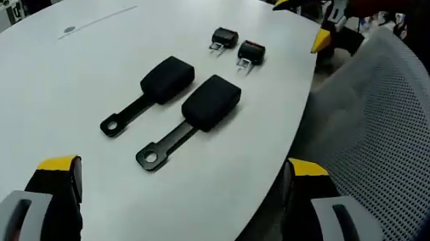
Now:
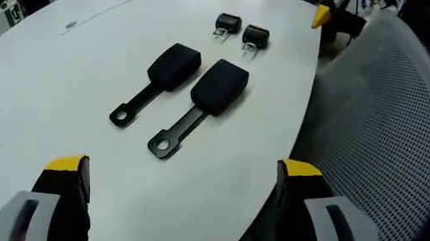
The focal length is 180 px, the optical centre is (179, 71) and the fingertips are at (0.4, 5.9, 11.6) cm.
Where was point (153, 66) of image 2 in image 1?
[146, 78]
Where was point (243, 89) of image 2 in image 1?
[235, 105]
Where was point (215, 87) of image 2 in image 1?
[206, 102]
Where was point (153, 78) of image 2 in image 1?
[146, 90]
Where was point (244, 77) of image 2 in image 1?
[236, 94]
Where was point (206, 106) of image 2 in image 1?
[197, 121]
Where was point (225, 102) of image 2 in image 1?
[216, 118]
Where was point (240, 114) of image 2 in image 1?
[231, 130]
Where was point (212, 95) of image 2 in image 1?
[203, 110]
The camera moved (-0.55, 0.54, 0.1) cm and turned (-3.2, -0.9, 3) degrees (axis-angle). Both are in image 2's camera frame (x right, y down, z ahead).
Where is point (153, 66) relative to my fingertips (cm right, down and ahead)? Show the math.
Match in image 1: (146, 78)
Lens distortion: small
Corrected for the turn = (146, 78) rotated by (3.2, 0.9, -3) degrees = (149, 70)
Disparity in x = 149 - 153 = -4 px, too small to triangulate
Estimated depth ≈ 25.5 cm
Right of the camera ≈ -3.8 cm
Down from the camera ≈ -0.6 cm
Offset = (right, down, depth) - fingertips = (-3.8, -0.6, 25.5) - (0.4, 5.9, 11.6) = (-4.2, -6.5, 13.9) cm
Between the fingers? no
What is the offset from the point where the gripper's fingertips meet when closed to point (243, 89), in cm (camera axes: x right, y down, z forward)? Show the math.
Match in image 1: (235, 105)
Lens distortion: small
Corrected for the turn = (235, 105) rotated by (3.2, 0.9, -3) degrees = (239, 92)
Disparity in x = 239 - 243 = -4 px, too small to triangulate
Estimated depth ≈ 23.9 cm
Right of the camera ≈ 8.9 cm
Down from the camera ≈ 2.6 cm
Offset = (right, down, depth) - fingertips = (8.9, 2.6, 23.9) - (0.4, 5.9, 11.6) = (8.5, -3.3, 12.3) cm
Between the fingers? no
